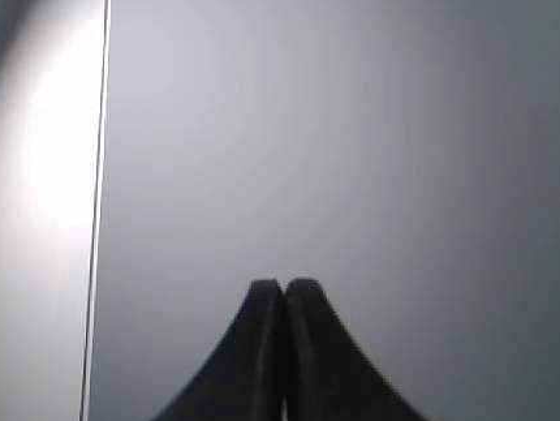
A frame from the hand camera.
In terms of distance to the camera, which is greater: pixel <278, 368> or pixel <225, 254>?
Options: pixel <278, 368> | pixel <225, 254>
pixel <225, 254>
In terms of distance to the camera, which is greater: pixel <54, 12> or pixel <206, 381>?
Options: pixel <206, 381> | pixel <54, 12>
pixel <54, 12>
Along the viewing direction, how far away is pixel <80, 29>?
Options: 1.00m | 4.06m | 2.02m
1.00m
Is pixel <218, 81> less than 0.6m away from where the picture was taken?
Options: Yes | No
No
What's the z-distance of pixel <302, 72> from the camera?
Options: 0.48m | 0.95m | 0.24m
0.95m
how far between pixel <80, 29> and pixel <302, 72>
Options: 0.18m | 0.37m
0.37m
